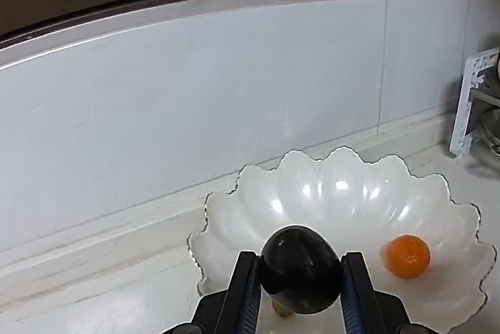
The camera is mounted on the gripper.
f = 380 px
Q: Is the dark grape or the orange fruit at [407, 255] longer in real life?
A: The orange fruit
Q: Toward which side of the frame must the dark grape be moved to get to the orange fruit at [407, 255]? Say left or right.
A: Right
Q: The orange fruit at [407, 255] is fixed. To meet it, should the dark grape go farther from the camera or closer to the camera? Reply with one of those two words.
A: Farther
